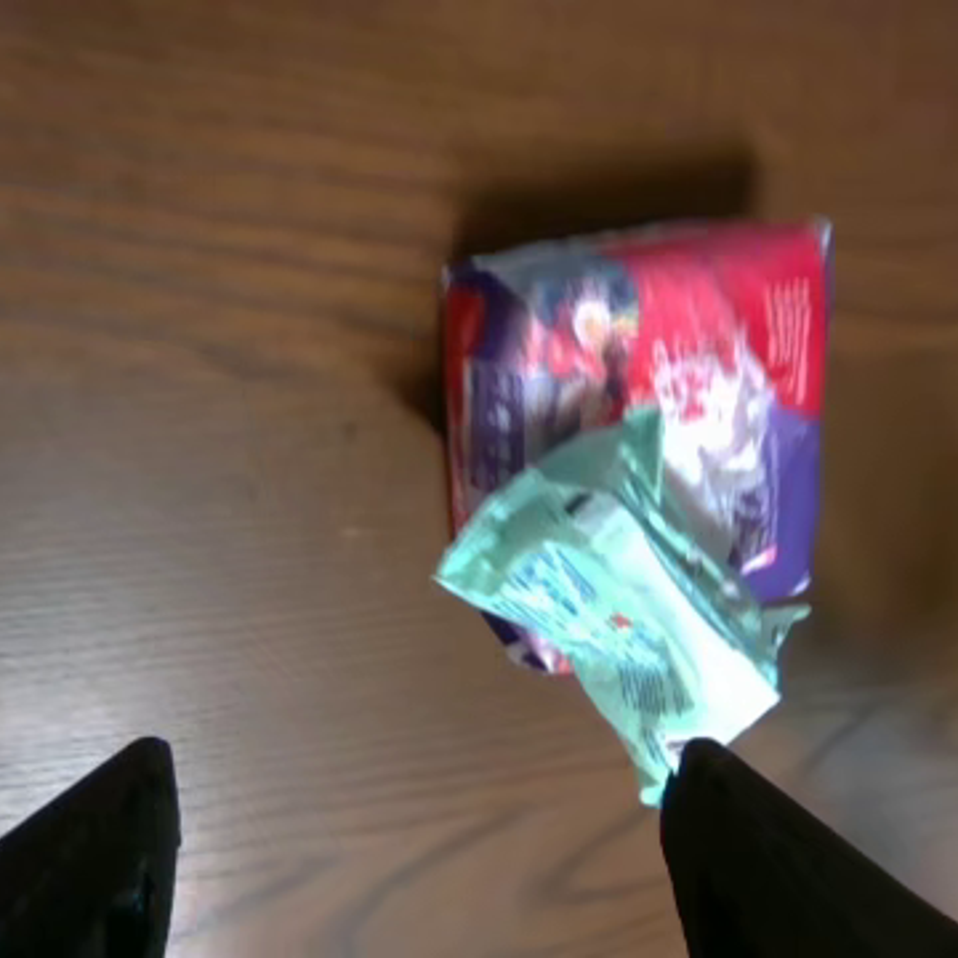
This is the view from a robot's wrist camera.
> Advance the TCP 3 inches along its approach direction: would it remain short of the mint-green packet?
Yes
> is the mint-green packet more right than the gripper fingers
Yes
